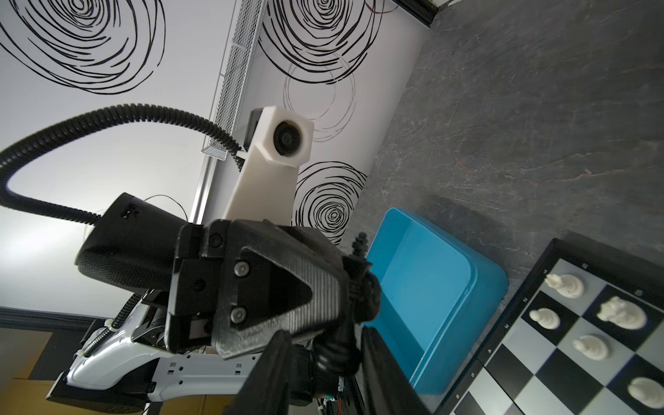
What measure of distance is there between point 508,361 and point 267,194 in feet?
0.899

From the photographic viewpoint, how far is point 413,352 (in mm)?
342

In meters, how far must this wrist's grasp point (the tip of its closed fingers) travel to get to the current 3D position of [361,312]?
0.019

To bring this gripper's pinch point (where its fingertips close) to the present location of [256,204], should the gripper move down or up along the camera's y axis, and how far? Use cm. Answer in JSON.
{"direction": "up", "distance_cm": 5.2}

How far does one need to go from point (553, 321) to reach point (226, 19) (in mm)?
693

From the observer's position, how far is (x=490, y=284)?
249mm

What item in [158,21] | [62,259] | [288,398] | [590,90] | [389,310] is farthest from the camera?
[62,259]

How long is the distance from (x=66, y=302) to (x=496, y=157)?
99.7 cm

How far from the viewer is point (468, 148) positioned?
1.165 feet

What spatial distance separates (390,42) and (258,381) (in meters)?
0.706

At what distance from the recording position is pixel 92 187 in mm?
541

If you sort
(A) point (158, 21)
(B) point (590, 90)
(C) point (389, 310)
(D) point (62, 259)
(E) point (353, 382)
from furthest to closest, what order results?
(D) point (62, 259) → (A) point (158, 21) → (E) point (353, 382) → (C) point (389, 310) → (B) point (590, 90)

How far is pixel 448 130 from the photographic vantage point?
40.2 cm

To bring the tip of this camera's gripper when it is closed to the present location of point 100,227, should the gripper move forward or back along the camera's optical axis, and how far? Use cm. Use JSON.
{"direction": "forward", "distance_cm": 5.7}

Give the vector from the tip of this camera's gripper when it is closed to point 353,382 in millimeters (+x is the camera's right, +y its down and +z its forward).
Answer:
(56, 268, 353)

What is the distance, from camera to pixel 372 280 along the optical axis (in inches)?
3.69

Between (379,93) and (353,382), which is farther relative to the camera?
(379,93)

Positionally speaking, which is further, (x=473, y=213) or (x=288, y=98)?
(x=288, y=98)

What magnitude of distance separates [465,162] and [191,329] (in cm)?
38.8

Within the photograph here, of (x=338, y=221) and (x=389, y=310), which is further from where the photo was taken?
(x=338, y=221)

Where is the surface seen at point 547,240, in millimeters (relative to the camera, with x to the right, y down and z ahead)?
(230, 33, 238)

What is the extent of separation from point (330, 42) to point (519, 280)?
58.0 centimetres

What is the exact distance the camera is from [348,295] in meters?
0.084

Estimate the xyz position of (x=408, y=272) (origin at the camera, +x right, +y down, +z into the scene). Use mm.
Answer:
(144, 106, 397)

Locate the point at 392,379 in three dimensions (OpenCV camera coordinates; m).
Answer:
(0.019, 0.045, 0.064)

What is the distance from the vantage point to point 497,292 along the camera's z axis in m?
0.254

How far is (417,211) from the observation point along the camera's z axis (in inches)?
16.44
